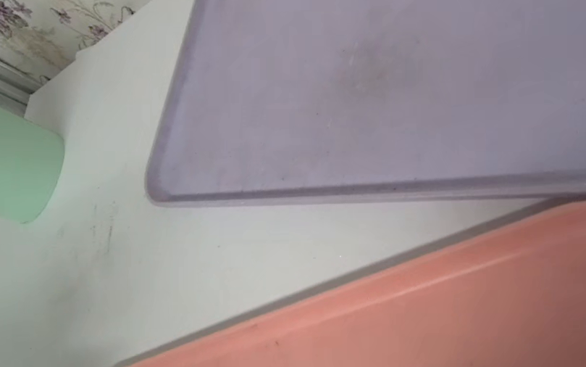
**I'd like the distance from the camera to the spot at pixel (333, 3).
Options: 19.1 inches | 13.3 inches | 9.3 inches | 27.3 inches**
13.3 inches

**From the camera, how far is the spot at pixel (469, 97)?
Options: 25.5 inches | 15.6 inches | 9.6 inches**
9.6 inches

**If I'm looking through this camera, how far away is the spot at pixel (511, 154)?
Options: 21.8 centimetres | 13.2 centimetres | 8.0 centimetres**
21.8 centimetres

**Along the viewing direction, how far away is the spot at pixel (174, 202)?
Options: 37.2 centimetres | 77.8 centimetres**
37.2 centimetres

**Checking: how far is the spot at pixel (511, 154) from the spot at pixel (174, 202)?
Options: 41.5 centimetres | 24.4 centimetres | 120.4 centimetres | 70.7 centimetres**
24.4 centimetres

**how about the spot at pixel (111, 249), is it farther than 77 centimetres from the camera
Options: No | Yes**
No

